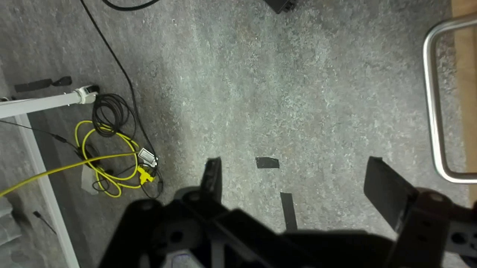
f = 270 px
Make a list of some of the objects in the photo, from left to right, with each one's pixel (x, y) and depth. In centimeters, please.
- metal tube frame: [8, 109], 114.2 cm
- black tape strip: [43, 83], 162.8 cm
- black coiled cable: [110, 112], 146.4 cm
- black tape strip: [262, 162], 114.9 cm
- black tape strip: [287, 204], 115.2 cm

